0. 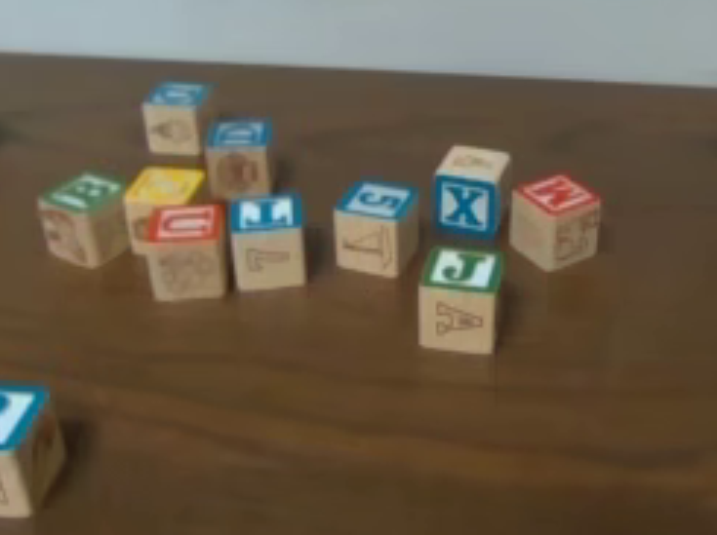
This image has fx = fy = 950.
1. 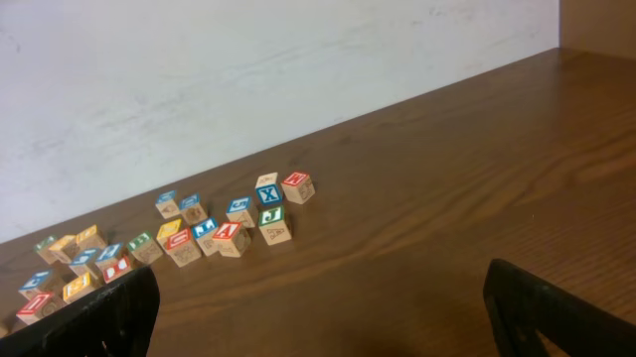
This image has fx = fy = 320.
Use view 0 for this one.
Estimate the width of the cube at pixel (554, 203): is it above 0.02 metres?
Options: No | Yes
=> Yes
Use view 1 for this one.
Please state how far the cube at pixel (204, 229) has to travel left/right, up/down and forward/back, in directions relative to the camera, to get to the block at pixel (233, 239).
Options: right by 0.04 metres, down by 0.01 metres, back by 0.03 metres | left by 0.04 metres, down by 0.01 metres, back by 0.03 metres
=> right by 0.04 metres, down by 0.01 metres, back by 0.03 metres
